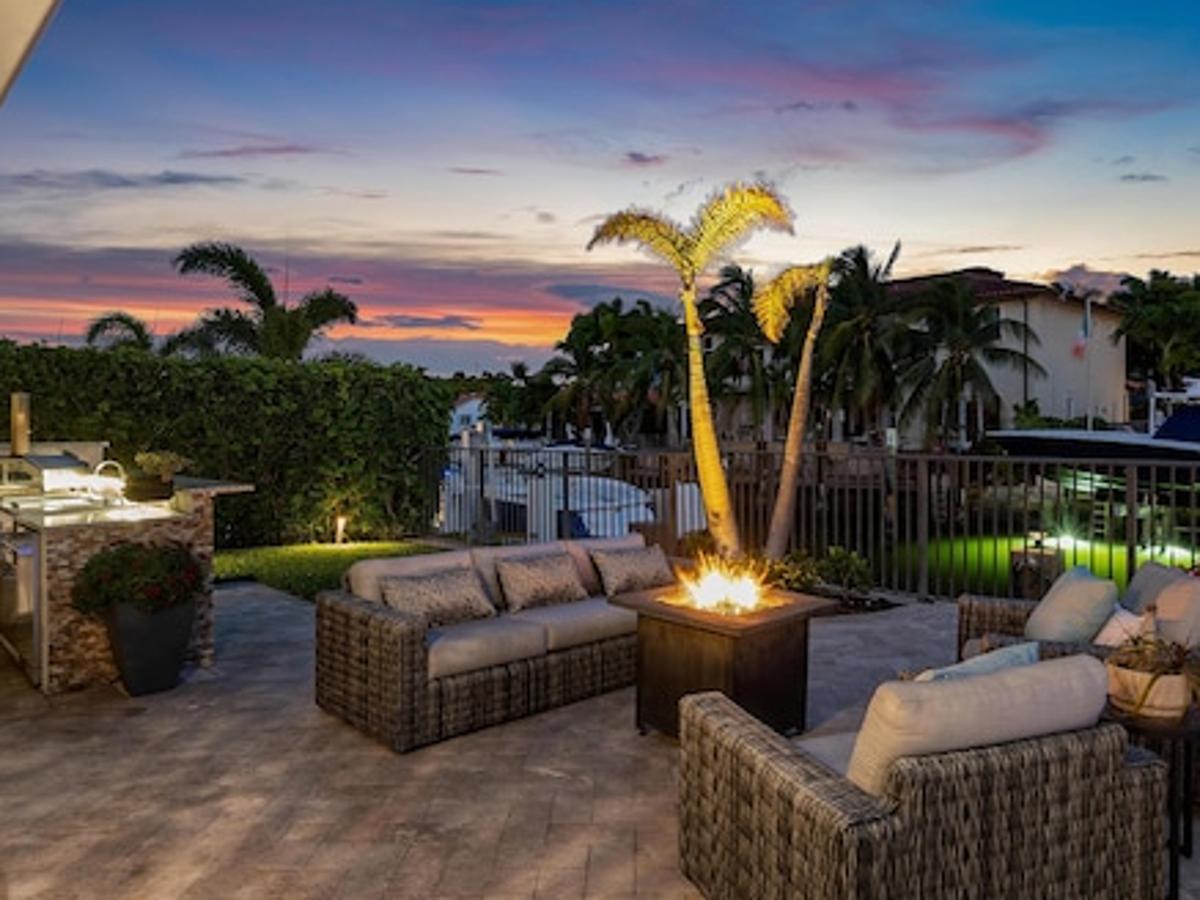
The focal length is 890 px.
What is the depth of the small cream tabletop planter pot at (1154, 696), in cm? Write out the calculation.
Edges: (1108, 689), (1192, 699)
Actual size: about 28.0 cm
Apparent size = sqrt((1192 - 1108)^2 + (699 - 689)^2) = 85 px
Depth = focal length * actual size / apparent size = 890 * 28.0 / 85 = 293.2 cm
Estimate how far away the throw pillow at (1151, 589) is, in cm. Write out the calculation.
Edges: (1124, 608), (1176, 566)
Actual size: about 32.2 cm
Apparent size = sqrt((1176 - 1124)^2 + (608 - 566)^2) = 67 px
Depth = focal length * actual size / apparent size = 890 * 32.2 / 67 = 427.7 cm
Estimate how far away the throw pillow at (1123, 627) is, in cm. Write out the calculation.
Edges: (1094, 642), (1152, 617)
Actual size: about 26.8 cm
Apparent size = sqrt((1152 - 1094)^2 + (642 - 617)^2) = 63 px
Depth = focal length * actual size / apparent size = 890 * 26.8 / 63 = 378.6 cm
